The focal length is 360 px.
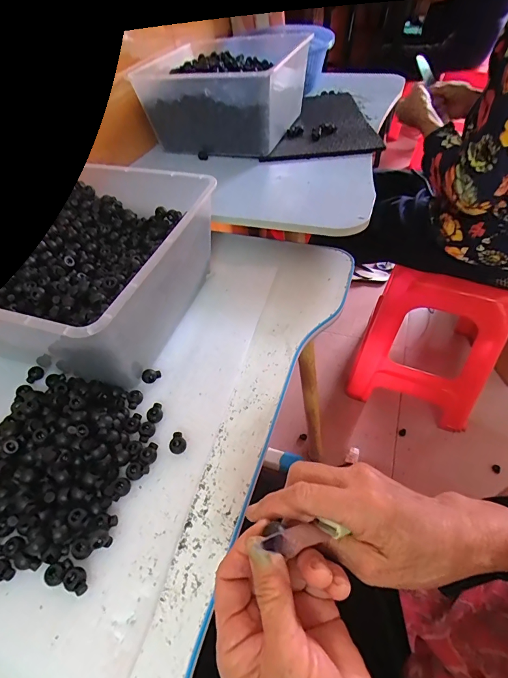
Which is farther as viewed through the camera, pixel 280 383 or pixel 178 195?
pixel 178 195

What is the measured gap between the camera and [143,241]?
0.53m

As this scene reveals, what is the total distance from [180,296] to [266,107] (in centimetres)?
41.7

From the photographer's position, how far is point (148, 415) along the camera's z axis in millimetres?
409

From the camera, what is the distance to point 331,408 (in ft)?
3.92

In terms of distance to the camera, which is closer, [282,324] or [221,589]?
[221,589]

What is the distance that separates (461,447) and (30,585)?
3.496ft

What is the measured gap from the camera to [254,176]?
2.298 ft

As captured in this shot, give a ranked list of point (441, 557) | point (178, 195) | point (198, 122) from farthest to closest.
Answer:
point (198, 122) → point (178, 195) → point (441, 557)

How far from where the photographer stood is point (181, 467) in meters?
0.38

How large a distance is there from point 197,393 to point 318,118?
0.73 metres

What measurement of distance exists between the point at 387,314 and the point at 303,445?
43.2cm

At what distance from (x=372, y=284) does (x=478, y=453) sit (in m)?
0.75

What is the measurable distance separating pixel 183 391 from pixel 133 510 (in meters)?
0.14

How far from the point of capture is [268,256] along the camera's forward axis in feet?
2.00

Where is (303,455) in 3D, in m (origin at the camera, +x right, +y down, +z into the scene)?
(0.142, 0.334, 1.038)

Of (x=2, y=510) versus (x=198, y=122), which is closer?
(x=2, y=510)

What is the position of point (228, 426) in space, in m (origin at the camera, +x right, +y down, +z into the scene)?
(-0.029, 0.101, 0.414)

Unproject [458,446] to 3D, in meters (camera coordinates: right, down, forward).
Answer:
(0.582, 0.307, 1.035)

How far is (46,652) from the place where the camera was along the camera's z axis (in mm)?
290

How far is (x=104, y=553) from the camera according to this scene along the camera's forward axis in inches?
12.87

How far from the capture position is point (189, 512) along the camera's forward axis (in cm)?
35.5

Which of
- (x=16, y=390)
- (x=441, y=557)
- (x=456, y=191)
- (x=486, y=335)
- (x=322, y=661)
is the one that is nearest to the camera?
(x=322, y=661)
